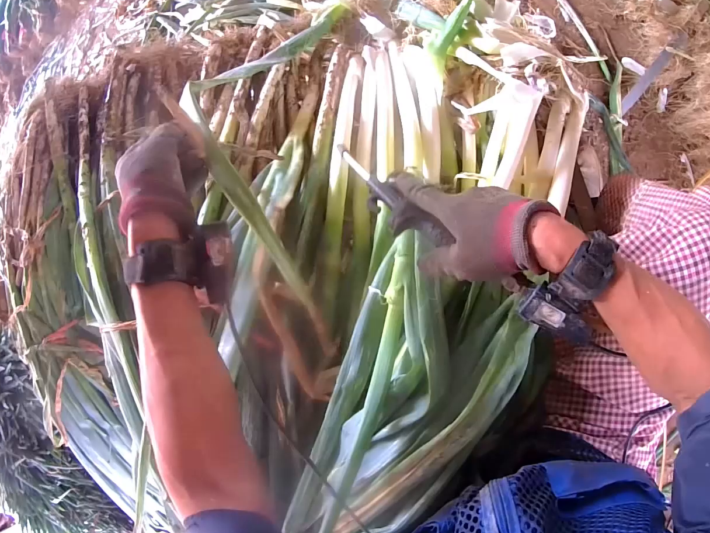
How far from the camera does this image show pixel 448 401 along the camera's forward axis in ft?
1.101

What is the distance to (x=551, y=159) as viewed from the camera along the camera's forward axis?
1.345 feet

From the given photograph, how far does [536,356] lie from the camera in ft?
1.317

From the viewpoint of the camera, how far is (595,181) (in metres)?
0.620

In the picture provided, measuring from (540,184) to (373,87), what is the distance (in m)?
0.283

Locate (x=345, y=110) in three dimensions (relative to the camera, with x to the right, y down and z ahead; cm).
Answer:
(-1.4, -23.2, 49.6)

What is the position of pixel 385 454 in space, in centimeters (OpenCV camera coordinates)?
(3.2, 19.4, 33.2)

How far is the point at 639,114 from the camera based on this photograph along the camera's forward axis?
58.5cm

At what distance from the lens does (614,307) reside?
0.734 ft

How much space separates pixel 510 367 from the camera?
312mm

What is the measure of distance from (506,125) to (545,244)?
0.796 ft

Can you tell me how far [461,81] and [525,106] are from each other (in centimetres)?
11.3

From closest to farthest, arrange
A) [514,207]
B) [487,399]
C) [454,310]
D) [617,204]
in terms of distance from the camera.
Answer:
[514,207] → [487,399] → [454,310] → [617,204]

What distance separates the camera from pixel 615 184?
449mm

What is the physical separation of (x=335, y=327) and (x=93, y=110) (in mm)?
637

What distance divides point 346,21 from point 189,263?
1.647ft

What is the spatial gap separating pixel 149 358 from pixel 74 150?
554 mm

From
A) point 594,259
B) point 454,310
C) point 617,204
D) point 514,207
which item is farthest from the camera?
point 617,204

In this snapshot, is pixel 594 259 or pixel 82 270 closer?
pixel 594 259

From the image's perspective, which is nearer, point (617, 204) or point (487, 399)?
point (487, 399)

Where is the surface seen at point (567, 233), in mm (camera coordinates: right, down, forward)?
(165, -26, 243)

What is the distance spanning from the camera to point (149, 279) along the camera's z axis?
0.241 m
